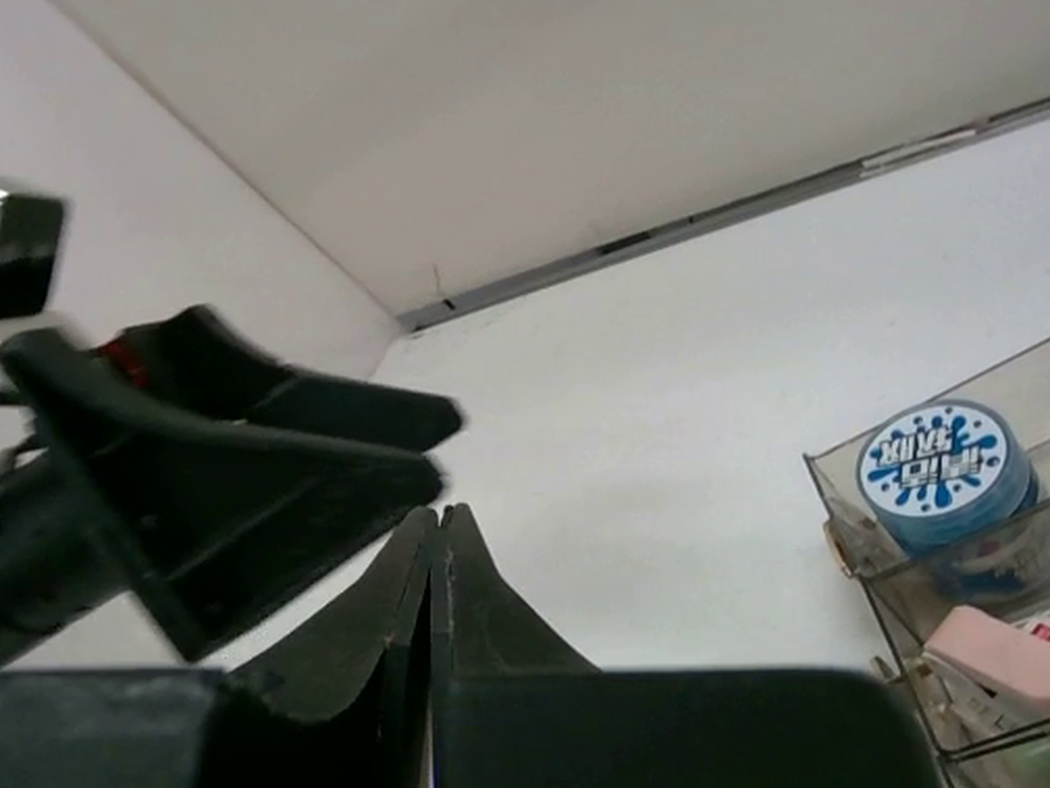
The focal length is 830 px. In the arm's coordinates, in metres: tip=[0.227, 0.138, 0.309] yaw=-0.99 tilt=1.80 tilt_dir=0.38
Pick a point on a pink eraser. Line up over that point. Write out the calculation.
Pink eraser: pixel (1015, 664)
Going straight down, the gripper lands: below the image
Error right in the image: about 0.066 m
Error up in the image: about 0.084 m
Image right, in the arm's axes = (cos(yaw), sin(yaw)) = (cos(-0.99), sin(-0.99)) = (0.549, -0.836)
Image up, in the arm's axes = (-sin(yaw), cos(yaw)) = (0.836, 0.549)
Move = error right * image right + error up * image up = 0.066 * (0.549, -0.836) + 0.084 * (0.836, 0.549) = (0.106, -0.009) m
Goal = tip + move = (0.227, 0.138) + (0.106, -0.009) = (0.333, 0.129) m
Distance to move = sqrt(0.106^2 + (-0.009)^2) = 0.106 m
Already lined up (within 0.02 m)? 0.106 >= 0.02, so no
